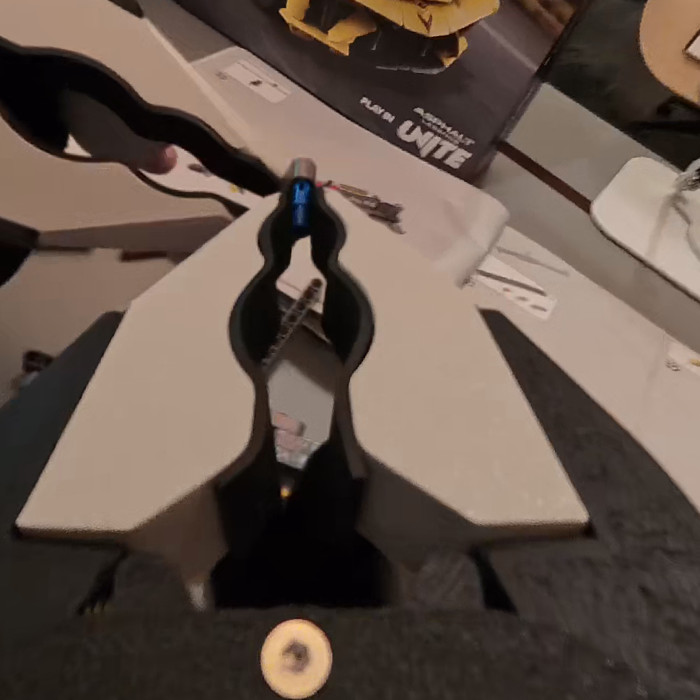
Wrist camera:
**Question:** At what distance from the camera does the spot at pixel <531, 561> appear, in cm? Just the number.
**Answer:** 6.7

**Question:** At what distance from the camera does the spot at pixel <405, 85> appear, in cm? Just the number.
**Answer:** 40.2

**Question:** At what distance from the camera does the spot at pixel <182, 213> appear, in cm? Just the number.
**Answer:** 13.8

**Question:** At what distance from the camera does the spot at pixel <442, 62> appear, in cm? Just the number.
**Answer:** 38.0

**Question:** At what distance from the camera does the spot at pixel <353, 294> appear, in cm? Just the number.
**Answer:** 9.9

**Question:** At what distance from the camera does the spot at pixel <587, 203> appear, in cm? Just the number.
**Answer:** 49.0

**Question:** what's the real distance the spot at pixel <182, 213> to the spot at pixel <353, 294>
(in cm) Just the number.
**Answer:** 6.3

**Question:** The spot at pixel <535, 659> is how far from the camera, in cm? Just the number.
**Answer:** 5.6

